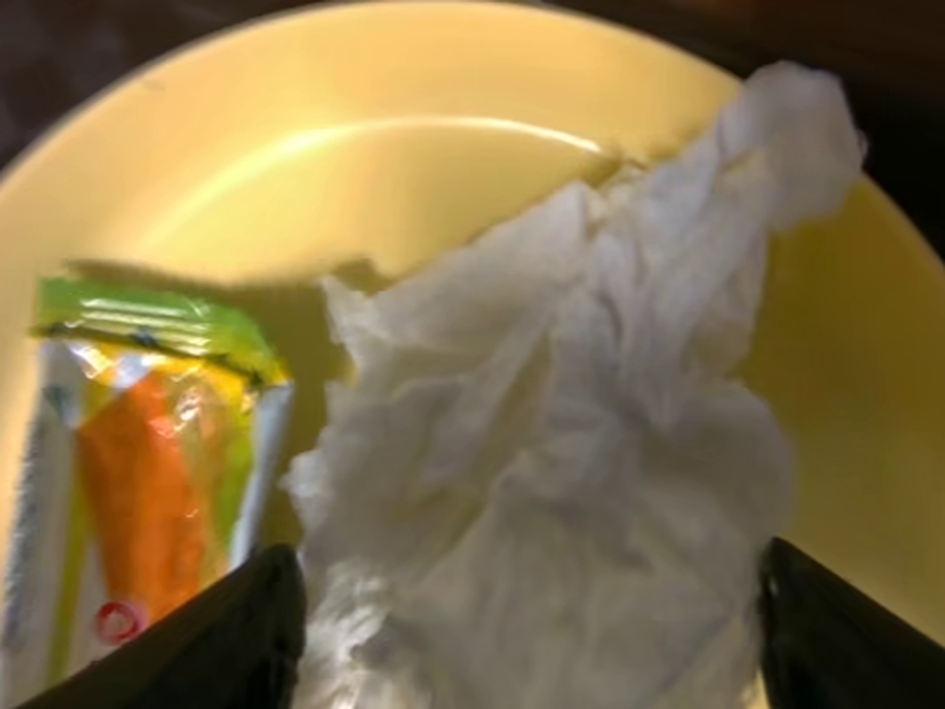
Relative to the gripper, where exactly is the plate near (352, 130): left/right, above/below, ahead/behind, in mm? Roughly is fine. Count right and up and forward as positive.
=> [-26, +61, +39]
